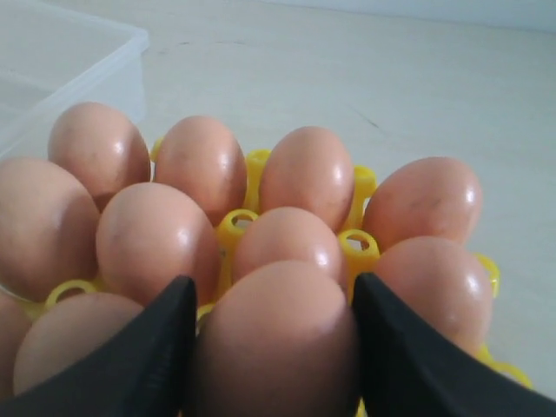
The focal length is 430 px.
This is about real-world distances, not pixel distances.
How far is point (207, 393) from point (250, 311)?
0.02 meters

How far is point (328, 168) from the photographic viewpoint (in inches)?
6.95

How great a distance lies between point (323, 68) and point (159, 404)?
0.35 m

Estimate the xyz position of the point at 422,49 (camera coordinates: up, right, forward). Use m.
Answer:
(0.143, 0.148, 0.437)

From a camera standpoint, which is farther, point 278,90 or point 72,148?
point 278,90

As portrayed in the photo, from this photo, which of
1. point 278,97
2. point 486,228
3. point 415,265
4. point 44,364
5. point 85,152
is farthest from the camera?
point 278,97

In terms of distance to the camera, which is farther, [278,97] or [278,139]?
[278,97]

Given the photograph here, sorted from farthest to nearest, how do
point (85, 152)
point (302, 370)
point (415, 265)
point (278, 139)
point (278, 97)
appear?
1. point (278, 97)
2. point (278, 139)
3. point (85, 152)
4. point (415, 265)
5. point (302, 370)

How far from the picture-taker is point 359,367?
101mm

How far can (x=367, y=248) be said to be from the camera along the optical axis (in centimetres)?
17.5

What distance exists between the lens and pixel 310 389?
8.7 cm

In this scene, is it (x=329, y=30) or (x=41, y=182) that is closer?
(x=41, y=182)

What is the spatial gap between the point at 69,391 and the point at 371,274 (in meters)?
0.08

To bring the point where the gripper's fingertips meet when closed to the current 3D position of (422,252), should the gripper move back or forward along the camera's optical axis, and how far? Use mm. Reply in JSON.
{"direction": "forward", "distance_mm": 25}

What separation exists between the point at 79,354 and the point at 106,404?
57 mm

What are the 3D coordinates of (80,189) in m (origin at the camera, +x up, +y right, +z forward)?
(0.000, -0.075, 0.165)

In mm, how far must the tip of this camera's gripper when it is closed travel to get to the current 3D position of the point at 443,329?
55

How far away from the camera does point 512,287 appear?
8.78 inches

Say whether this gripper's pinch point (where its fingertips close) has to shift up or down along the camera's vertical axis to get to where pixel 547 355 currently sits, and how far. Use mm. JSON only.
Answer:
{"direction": "down", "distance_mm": 43}

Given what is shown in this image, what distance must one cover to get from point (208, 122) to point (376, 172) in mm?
138

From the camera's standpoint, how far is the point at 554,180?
0.964 ft

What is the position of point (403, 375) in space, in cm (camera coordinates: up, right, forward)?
(-3.4, 2.3, 8.0)

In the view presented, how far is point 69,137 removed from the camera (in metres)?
0.18

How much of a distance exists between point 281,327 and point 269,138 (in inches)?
8.86

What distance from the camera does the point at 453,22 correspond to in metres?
0.49

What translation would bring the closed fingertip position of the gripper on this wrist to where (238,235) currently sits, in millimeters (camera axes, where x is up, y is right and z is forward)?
(14, -15, 49)

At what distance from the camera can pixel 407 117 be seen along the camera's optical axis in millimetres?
340
